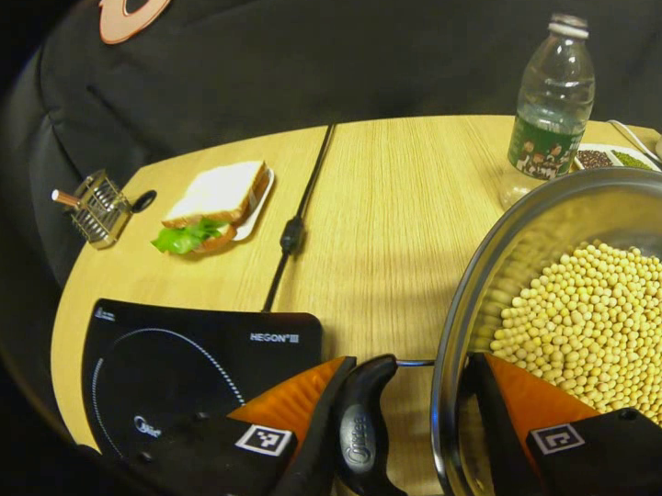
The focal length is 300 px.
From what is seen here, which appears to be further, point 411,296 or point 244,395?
point 411,296

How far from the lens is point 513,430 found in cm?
6.4

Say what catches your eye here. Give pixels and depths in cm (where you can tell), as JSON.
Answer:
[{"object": "black side handle", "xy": [360, 436], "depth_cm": 8.8}, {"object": "black induction cooktop", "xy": [188, 352], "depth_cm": 17.6}, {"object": "steel pot", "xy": [463, 301], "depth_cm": 11.4}, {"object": "small wire rack", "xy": [96, 205]}, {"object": "wooden table", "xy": [390, 201], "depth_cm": 29.1}, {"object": "plate", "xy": [250, 220], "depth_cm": 30.6}]

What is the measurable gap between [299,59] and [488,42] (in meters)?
0.302

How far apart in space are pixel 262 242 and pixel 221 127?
1.248 feet

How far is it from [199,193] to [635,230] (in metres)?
0.420

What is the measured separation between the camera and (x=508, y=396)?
85 mm

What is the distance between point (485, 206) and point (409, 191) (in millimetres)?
81

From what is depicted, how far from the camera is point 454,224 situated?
253 millimetres

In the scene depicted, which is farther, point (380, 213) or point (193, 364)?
point (380, 213)

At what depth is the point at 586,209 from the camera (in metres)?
0.133

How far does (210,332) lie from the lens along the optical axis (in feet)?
0.606

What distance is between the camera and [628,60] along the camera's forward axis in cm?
20.5

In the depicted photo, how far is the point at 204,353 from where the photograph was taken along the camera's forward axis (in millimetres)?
174

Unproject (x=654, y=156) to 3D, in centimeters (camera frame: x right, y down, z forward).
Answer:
(45.6, -15.4, 21.3)

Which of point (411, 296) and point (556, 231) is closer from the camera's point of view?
point (556, 231)

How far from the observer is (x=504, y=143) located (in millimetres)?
320

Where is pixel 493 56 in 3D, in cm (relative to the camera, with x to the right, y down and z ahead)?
(22.5, -34.3, 31.8)
